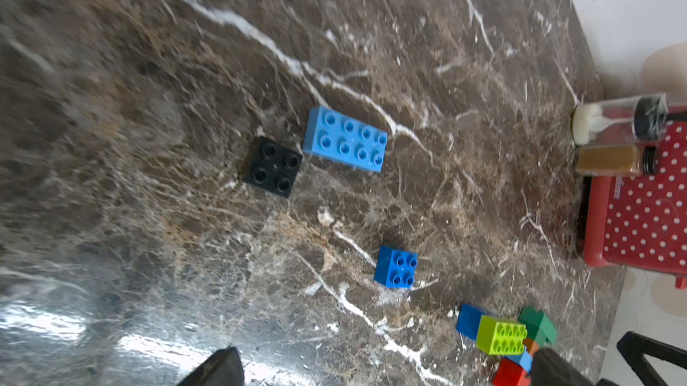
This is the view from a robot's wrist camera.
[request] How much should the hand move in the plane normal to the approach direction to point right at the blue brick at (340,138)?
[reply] Left 32 millimetres / up 22 millimetres.
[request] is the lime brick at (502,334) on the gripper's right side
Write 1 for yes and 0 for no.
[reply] 1
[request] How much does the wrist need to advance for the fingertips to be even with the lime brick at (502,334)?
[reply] Approximately 156 millimetres.
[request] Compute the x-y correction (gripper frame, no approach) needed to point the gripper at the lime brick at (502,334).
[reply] Right 127 millimetres / down 174 millimetres.
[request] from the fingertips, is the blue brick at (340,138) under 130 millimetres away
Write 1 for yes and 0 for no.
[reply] 0
